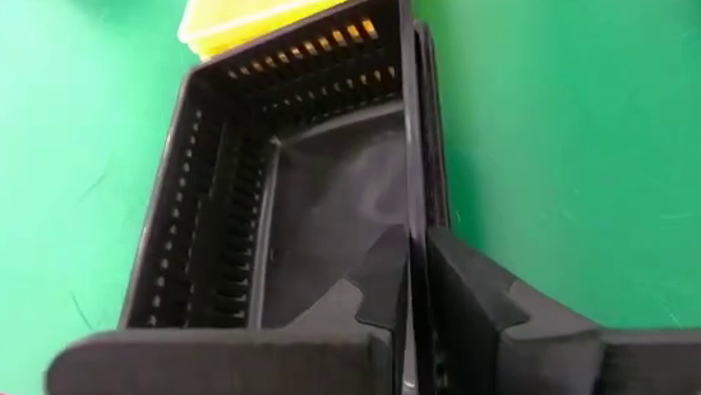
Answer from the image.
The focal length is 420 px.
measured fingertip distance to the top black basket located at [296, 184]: 107 millimeters.
